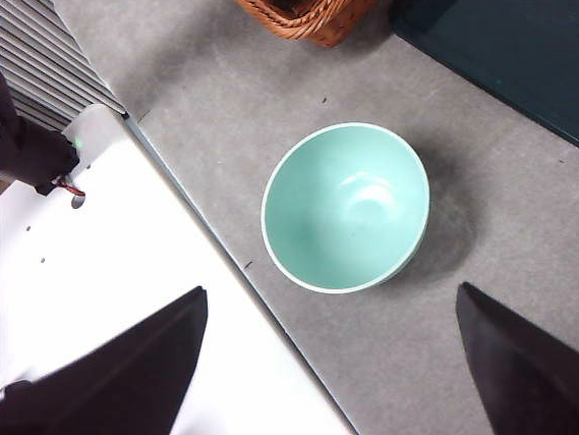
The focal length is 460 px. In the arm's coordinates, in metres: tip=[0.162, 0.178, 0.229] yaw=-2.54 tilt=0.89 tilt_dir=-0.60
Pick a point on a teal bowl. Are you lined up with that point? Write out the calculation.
Teal bowl: pixel (346, 207)
Spot straight below the gripper: (460, 362)
Error right in the image: about -0.074 m
Error up in the image: about 0.115 m
Image right, in the arm's axes = (cos(yaw), sin(yaw)) = (cos(-2.54), sin(-2.54)) = (-0.824, -0.566)
Image up, in the arm's axes = (-sin(yaw), cos(yaw)) = (0.566, -0.824)
Move = error right * image right + error up * image up = -0.074 * (-0.824, -0.566) + 0.115 * (0.566, -0.824) = (0.126, -0.053) m
Goal = tip + move = (0.162, 0.178) + (0.126, -0.053) = (0.288, 0.125) m
Distance to move = sqrt(0.126^2 + (-0.053)^2) = 0.137 m
Lined up (within 0.02 m)? 0.137 >= 0.02, so no
